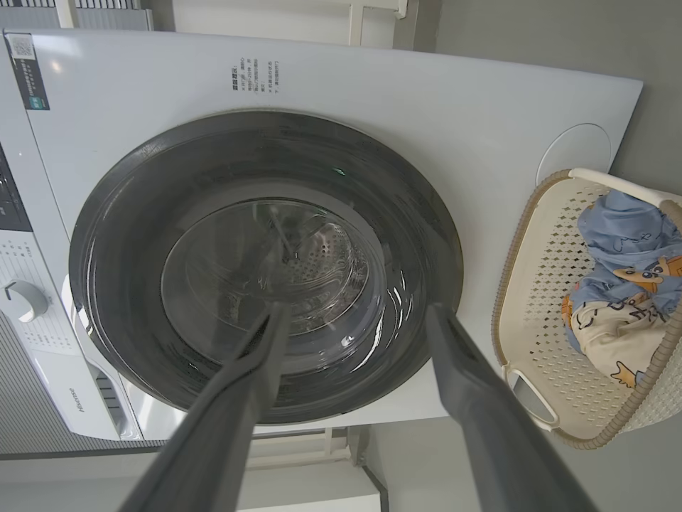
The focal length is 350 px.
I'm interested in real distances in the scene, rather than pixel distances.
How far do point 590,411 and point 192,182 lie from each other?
508mm

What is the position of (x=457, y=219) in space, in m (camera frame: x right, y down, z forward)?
(0.147, -0.047, 0.444)

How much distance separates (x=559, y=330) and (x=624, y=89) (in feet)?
1.044

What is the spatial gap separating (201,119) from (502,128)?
1.054 ft

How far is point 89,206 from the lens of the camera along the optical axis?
1.115ft

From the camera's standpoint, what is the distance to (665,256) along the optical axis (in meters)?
0.311

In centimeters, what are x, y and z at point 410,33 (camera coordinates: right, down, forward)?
(19.9, -63.9, 99.3)

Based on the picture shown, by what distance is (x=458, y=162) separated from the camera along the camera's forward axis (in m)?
0.406

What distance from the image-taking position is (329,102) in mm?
354

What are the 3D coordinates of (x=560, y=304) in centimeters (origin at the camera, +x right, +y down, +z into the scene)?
(31.3, 6.9, 49.7)

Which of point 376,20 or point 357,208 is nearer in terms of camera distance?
point 357,208

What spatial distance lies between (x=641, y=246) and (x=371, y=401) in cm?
40.6

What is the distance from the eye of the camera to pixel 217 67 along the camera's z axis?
1.069 ft

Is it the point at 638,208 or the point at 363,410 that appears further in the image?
the point at 363,410

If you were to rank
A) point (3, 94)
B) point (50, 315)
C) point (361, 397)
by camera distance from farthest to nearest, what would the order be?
point (361, 397)
point (50, 315)
point (3, 94)

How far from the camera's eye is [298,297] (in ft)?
1.731

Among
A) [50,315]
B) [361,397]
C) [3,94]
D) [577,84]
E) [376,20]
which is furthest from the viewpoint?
[376,20]

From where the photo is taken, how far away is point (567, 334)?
1.580 feet

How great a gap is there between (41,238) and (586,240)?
0.611 m

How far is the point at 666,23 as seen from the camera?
374 mm

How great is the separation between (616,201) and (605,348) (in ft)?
0.544

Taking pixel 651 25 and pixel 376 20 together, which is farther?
pixel 376 20

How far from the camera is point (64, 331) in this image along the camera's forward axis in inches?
18.01
